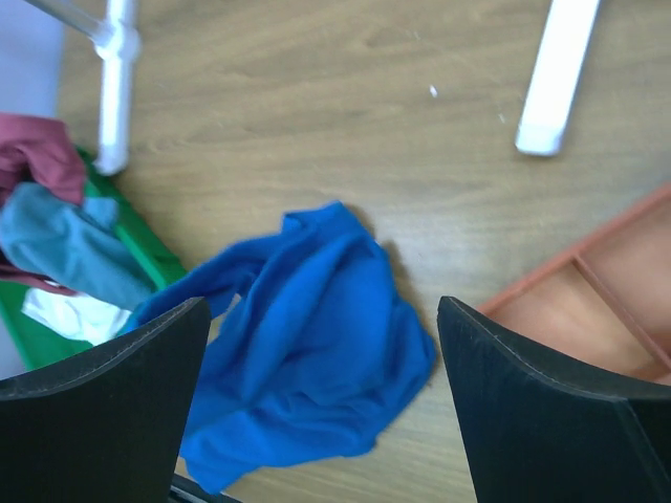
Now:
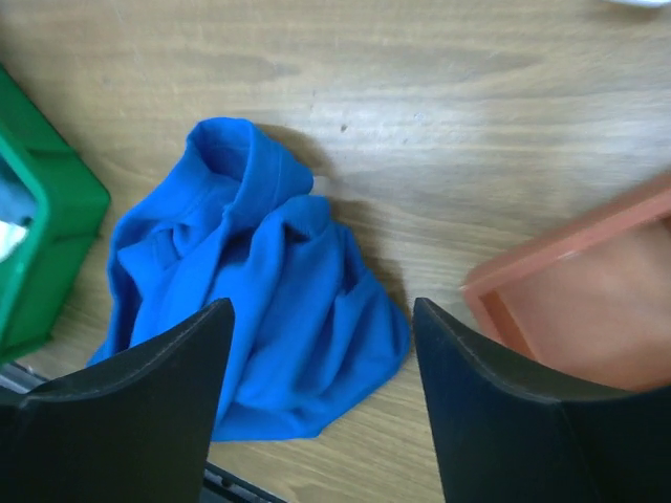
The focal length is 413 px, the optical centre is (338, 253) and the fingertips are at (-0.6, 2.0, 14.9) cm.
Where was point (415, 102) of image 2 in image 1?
[419, 212]
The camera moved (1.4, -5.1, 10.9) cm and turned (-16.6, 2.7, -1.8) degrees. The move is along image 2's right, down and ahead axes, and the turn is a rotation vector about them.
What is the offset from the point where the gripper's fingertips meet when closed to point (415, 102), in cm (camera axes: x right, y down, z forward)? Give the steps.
Same point in image 1: (419, 212)
Lens distortion: small, but the point shifts too little to triangulate reliably
Estimated depth ≈ 22.5 cm
Right of the camera = (x - centre x) * depth / focal length = (415 - 338) * 22.5 / 413 = 4.2 cm
Down from the camera = (y - centre y) * depth / focal length = (102 - 253) * 22.5 / 413 = -8.2 cm
Offset = (right, down, depth) - fingertips = (4.2, -8.2, 22.5) - (-0.6, 2.0, 14.9) = (4.8, -10.2, 7.6) cm
Between the fingers? no
